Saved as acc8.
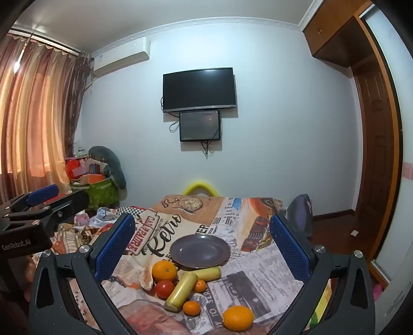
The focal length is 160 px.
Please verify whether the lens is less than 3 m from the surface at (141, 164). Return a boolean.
true
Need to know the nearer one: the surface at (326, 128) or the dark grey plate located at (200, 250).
The dark grey plate located at (200, 250), it seems.
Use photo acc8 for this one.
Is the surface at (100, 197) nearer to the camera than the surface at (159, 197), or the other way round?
I'd say the surface at (100, 197).
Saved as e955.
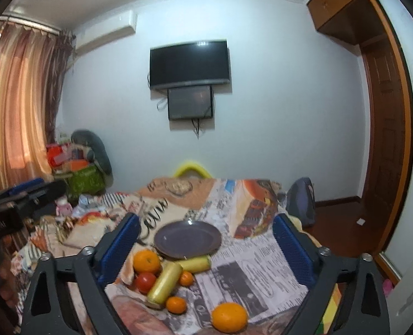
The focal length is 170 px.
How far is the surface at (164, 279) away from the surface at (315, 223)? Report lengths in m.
Close to 1.62 m.
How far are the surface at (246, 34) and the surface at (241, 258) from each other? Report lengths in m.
~1.77 m
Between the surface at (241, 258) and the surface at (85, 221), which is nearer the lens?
The surface at (241, 258) is the nearer one.
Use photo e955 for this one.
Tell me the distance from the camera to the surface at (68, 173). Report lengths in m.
The surface at (68, 173) sits about 1.21 m away.
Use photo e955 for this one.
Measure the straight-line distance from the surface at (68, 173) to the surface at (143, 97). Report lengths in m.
Straight line: 1.03 m.
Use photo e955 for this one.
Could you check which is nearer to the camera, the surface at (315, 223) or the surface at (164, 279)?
Going with the surface at (164, 279).
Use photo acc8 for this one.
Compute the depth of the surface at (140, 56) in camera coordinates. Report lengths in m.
It's roughly 1.41 m from the lens.
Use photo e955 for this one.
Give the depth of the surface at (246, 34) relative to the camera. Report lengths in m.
Depth: 1.25 m.
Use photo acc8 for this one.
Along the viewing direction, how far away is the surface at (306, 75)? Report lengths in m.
About 1.27 m from the camera.
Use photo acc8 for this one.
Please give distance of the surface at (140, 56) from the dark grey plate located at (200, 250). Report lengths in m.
Somewhere around 1.98 m.
